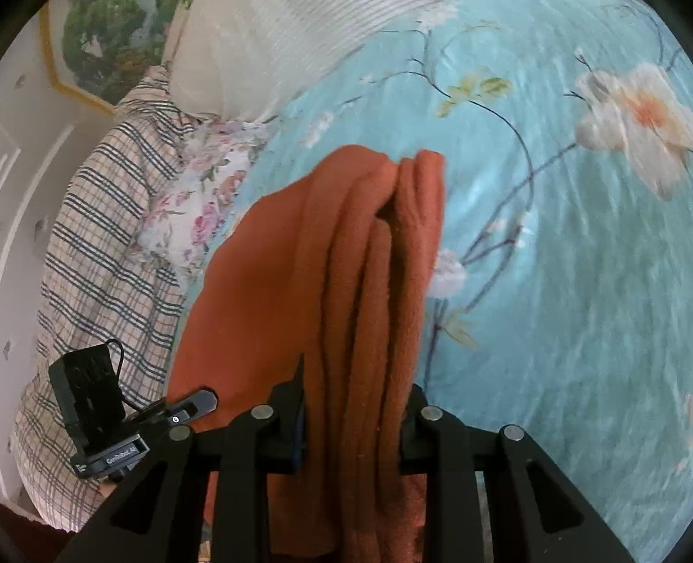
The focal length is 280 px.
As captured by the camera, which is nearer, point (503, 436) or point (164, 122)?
point (503, 436)

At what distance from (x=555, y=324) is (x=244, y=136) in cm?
71.2

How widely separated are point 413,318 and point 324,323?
3.1 cm

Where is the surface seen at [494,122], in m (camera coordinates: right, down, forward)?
(0.102, -0.112, 0.150)

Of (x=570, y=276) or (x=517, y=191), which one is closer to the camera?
(x=570, y=276)

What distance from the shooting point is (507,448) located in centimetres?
5.9

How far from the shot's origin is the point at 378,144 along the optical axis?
234mm

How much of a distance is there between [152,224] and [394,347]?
0.697 meters

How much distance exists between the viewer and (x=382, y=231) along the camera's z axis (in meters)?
0.108

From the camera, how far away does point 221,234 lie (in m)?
0.550

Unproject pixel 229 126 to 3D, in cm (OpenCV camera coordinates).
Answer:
(-30.9, -41.4, 60.8)

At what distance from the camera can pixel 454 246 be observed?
0.143 metres

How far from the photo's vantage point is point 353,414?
3.17 inches

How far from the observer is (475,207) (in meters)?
0.143

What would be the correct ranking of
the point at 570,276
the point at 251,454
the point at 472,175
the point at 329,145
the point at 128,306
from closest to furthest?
the point at 251,454
the point at 570,276
the point at 472,175
the point at 329,145
the point at 128,306

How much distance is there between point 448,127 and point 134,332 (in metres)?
0.690

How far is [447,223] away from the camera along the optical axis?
0.499ft

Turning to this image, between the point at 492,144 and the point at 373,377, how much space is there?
163 millimetres

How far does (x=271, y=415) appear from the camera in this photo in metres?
0.076

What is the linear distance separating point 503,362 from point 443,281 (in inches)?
2.13

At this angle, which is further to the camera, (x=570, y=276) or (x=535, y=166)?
(x=535, y=166)

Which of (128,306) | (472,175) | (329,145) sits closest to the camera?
(472,175)

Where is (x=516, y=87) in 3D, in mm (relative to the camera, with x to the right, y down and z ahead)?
(123, -143, 136)
